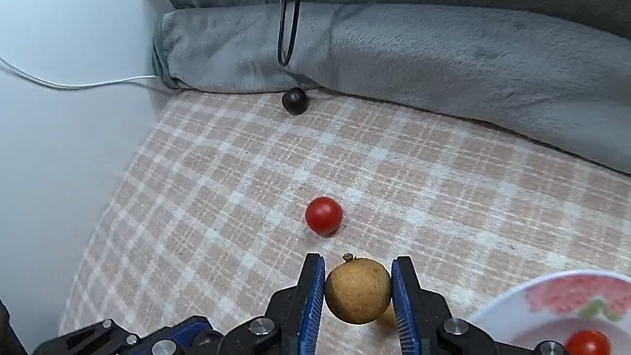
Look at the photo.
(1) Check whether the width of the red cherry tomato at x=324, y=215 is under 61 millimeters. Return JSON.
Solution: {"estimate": true}
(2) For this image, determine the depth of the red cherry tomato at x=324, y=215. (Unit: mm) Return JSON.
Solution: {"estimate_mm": 211}
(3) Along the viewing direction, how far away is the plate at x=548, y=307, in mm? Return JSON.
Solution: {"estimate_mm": 137}
